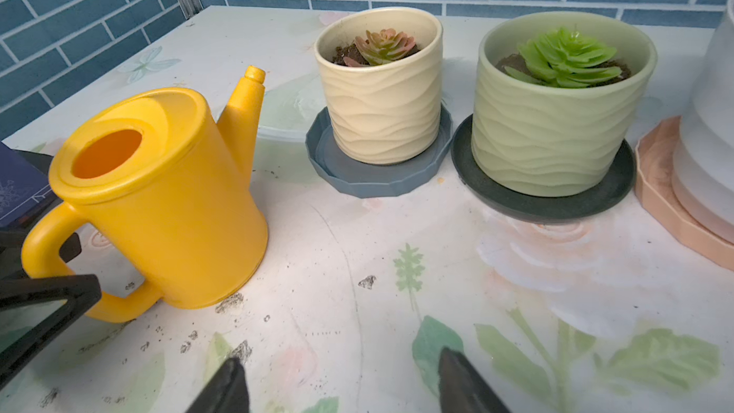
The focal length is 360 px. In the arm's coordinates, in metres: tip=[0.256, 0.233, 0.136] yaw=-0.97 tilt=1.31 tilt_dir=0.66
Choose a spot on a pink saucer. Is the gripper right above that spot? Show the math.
Pink saucer: at (720, 242)
Spot straight below the gripper: below the image
Error right in the image ≈ 0.212 m
Error up in the image ≈ 0.097 m
Image right, in the arm's axes = (cos(yaw), sin(yaw)) = (cos(-0.97), sin(-0.97)) = (0.565, -0.825)
Image up, in the arm's axes = (-sin(yaw), cos(yaw)) = (0.825, 0.565)
Move = error right × image right + error up × image up = 0.212 × (0.565, -0.825) + 0.097 × (0.825, 0.565) = (0.200, -0.120) m
Goal = tip + move = (0.256, 0.233) + (0.200, -0.120) = (0.456, 0.113) m
Distance to move = √(0.200² + (-0.120)²) = 0.233 m
Lined up (within 0.02 m)? 0.233 ≥ 0.02, so no
